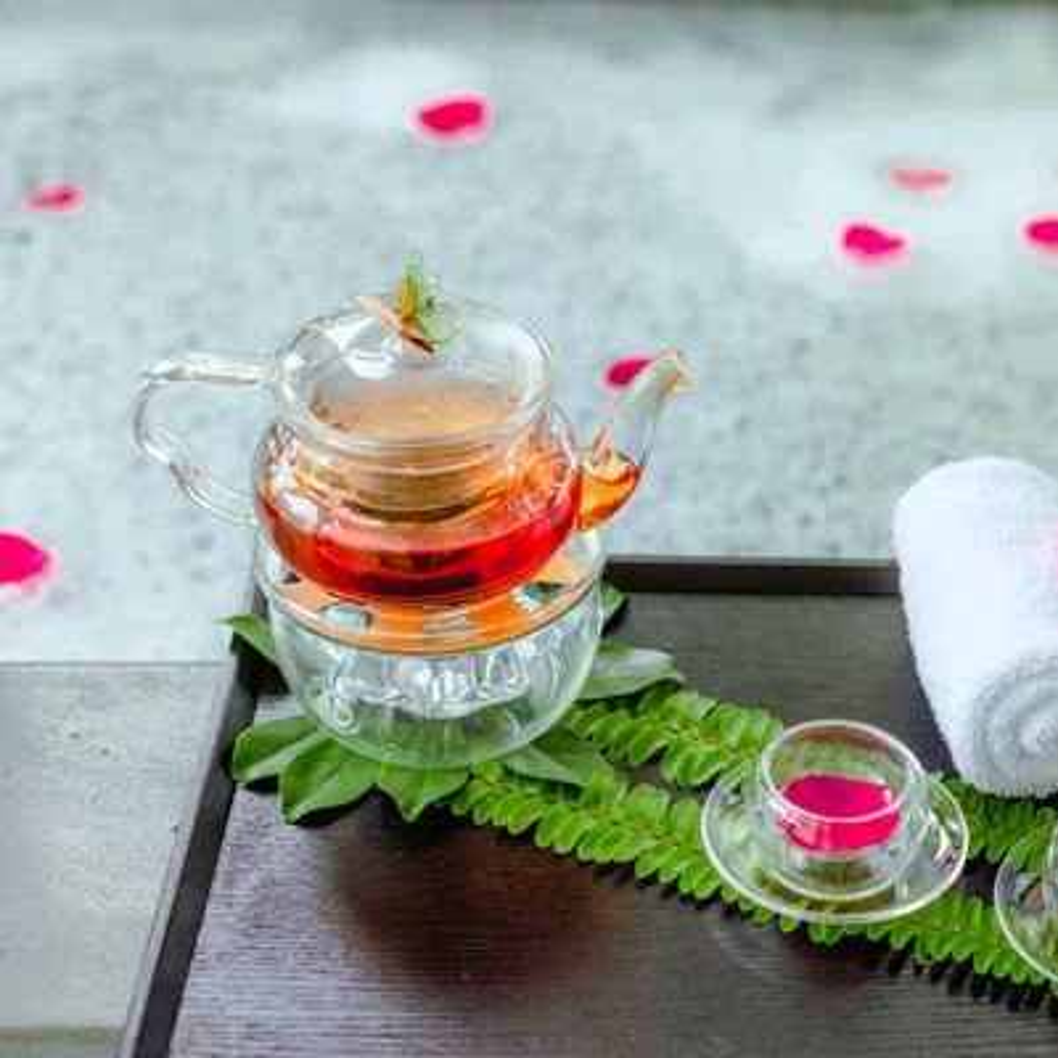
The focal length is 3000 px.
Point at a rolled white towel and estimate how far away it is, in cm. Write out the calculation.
Location: (1006, 630)
Edge pixels: (950, 464), (1056, 789)
Size in pixels = √((1056 − 950)² + (789 − 464)²) = 342 px
True size ≈ 12.5 cm
Distance from the camera = focal length × true size / size in pixels = 3000 × 12.5 / 342 = 109.6 cm
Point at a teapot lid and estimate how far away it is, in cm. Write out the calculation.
Location: (413, 368)
Edge pixels: (276, 374), (554, 363)
Size in pixels = √((554 − 276)² + (374 − 363)²) = 278 px
True size ≈ 9.7 cm
Distance from the camera = focal length × true size / size in pixels = 3000 × 9.7 / 278 = 104.7 cm
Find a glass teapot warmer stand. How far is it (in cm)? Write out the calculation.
Location: (440, 659)
Edge pixels: (284, 670), (599, 644)
Size in pixels = √((599 − 284)² + (670 − 644)²) = 316 px
True size ≈ 11.6 cm
Distance from the camera = focal length × true size / size in pixels = 3000 × 11.6 / 316 = 110.1 cm
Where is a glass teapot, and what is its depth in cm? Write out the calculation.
Location: (413, 445)
Edge pixels: (138, 435), (641, 456)
Size in pixels = √((641 − 138)² + (456 − 435)²) = 503 px
True size ≈ 17.6 cm
Distance from the camera = focal length × true size / size in pixels = 3000 × 17.6 / 503 = 105.0 cm
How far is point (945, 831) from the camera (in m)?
1.09
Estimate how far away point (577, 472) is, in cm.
108.7
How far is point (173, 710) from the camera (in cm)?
119.3
